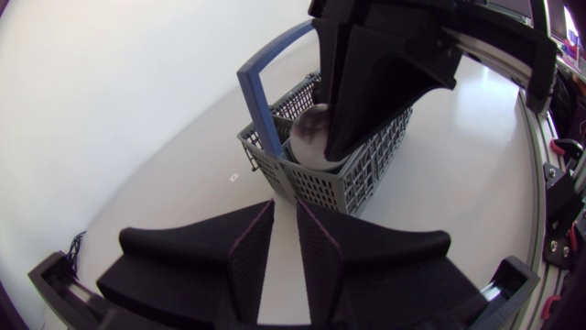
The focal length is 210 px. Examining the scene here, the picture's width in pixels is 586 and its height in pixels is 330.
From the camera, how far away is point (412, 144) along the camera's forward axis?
29.7 cm

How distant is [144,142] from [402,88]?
2.314 feet

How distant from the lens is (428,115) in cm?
32.6

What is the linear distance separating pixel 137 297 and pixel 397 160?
0.331 m

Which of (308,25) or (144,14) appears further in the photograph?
(144,14)

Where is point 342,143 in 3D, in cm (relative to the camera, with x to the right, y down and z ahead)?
(3.0, -0.3, 10.3)

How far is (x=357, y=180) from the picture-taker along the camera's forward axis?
0.622ft

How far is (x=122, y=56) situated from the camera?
1.428 feet

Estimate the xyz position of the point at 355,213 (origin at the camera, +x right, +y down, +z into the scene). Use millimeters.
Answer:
(84, 74, 225)

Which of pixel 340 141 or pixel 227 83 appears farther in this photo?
pixel 227 83

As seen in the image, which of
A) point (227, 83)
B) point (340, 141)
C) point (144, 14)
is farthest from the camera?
point (227, 83)

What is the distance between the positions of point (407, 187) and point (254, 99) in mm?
233

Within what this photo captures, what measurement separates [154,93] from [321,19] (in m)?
0.636

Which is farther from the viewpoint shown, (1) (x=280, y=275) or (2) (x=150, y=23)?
(2) (x=150, y=23)

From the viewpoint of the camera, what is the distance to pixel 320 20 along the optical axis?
3.89 inches

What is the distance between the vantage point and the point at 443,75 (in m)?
0.060

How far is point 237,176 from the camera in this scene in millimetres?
385

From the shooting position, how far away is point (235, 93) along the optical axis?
2.345ft

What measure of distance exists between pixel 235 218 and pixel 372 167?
0.177 meters

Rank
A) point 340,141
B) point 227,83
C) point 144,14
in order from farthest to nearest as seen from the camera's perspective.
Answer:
point 227,83
point 144,14
point 340,141

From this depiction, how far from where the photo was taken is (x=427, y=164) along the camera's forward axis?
0.260 metres

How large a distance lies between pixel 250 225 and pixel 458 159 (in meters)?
0.333

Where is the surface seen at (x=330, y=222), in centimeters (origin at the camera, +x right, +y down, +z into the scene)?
(1.5, 2.4, 6.5)
